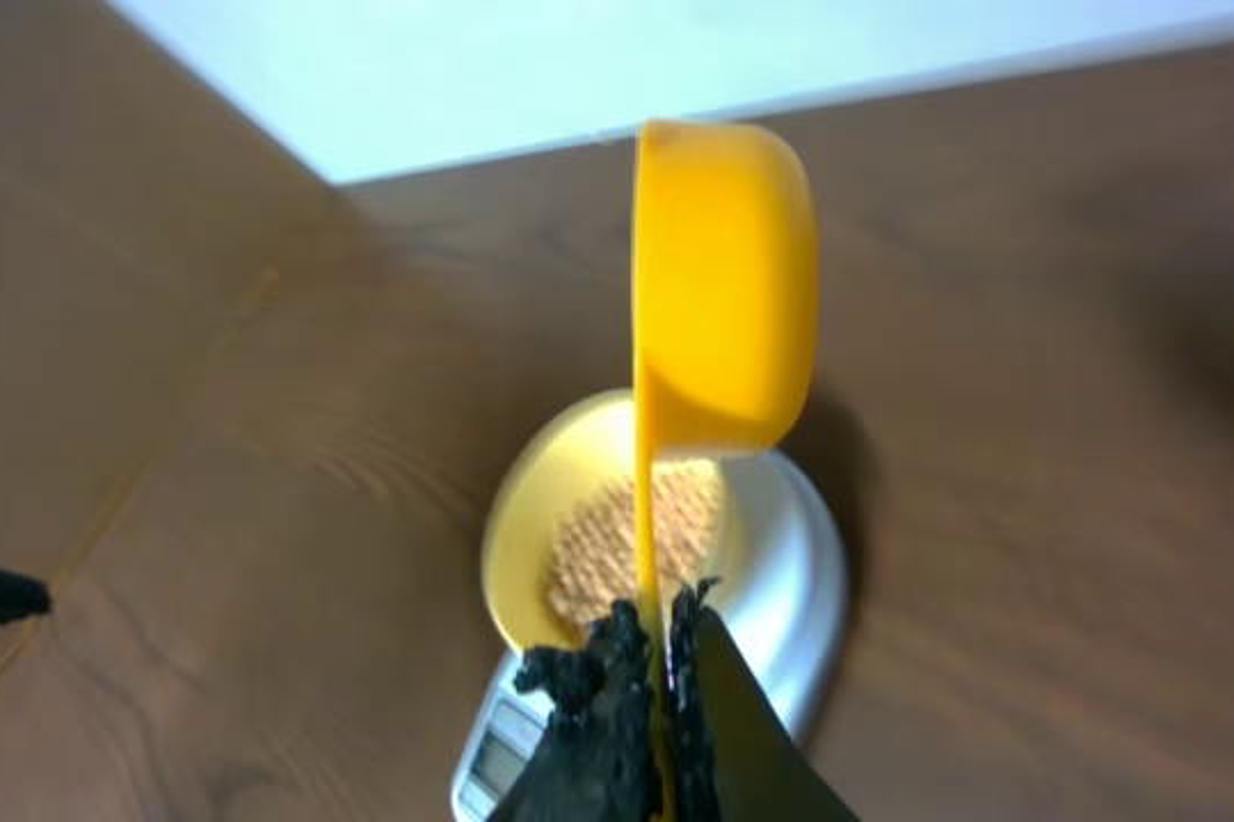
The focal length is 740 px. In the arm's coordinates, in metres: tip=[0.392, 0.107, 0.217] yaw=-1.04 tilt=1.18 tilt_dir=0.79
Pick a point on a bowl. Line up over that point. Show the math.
Bowl: pixel (577, 455)
Spot straight below the gripper: (635, 679)
Offset right in the image: about -0.127 m
Offset up in the image: about 0.169 m
Image right, in the arm's axes = (cos(yaw), sin(yaw)) = (cos(-1.04), sin(-1.04)) = (0.506, -0.862)
Image up, in the arm's axes = (-sin(yaw), cos(yaw)) = (0.862, 0.506)
Move = offset right * image right + offset up * image up = -0.127 * (0.506, -0.862) + 0.169 * (0.862, 0.506) = (0.081, 0.195) m
Goal = tip + move = (0.392, 0.107) + (0.081, 0.195) = (0.473, 0.302) m
Distance to move = sqrt(0.081^2 + 0.195^2) = 0.211 m
Lined up already (within 0.02 m)? 0.211 >= 0.02, so no
